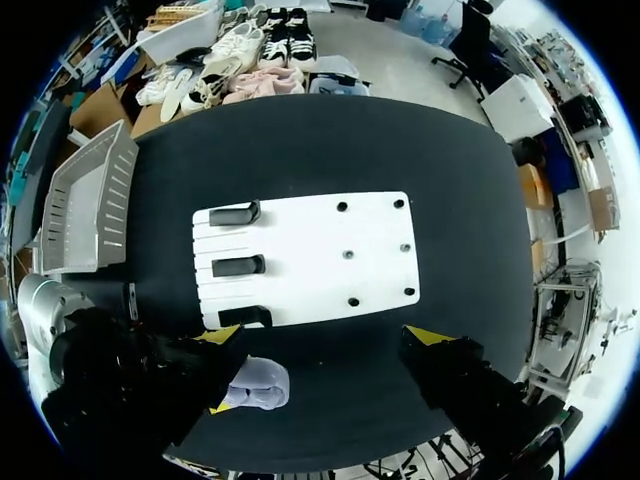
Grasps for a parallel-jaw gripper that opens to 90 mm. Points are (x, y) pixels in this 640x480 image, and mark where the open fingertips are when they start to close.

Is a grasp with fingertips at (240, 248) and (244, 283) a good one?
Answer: Yes

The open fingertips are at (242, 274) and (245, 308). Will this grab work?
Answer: No

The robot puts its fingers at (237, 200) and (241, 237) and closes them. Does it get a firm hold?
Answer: Yes

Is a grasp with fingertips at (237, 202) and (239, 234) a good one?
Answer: Yes

